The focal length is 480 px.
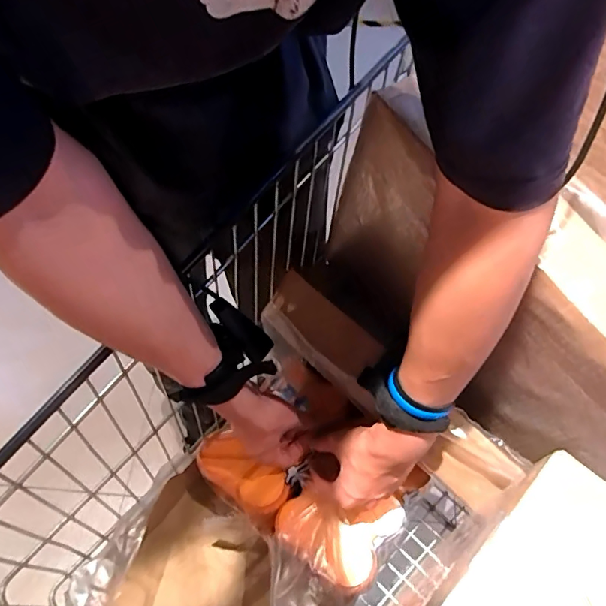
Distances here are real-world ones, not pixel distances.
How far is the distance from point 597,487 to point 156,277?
32.2 centimetres

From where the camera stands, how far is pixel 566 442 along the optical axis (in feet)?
1.393

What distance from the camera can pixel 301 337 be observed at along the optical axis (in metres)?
0.539

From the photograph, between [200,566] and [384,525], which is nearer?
[384,525]

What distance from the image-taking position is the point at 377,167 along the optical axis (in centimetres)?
44.7

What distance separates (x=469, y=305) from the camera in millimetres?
320

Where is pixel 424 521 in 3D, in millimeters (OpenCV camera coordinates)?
(170, 307, 653)

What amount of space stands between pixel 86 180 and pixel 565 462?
0.343 m

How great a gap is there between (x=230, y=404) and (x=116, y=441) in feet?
2.493

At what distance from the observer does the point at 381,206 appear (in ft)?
1.553

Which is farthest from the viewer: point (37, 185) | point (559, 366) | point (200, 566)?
point (200, 566)

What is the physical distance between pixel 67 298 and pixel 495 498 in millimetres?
414

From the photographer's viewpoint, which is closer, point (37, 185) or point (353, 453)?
point (37, 185)

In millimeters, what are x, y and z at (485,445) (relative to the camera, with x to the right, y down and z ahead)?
(177, 139, 453)

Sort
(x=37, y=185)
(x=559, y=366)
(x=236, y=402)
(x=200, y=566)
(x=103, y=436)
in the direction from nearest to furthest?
(x=37, y=185) → (x=559, y=366) → (x=236, y=402) → (x=200, y=566) → (x=103, y=436)

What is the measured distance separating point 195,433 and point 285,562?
0.620 m

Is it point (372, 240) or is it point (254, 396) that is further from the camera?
point (372, 240)

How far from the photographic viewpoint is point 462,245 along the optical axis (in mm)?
304

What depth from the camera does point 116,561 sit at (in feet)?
1.708

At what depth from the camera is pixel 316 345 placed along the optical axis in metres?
0.524

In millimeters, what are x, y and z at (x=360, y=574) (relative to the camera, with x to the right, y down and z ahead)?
(63, 298, 509)

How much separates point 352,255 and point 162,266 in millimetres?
269

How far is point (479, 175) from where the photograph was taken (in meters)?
0.268
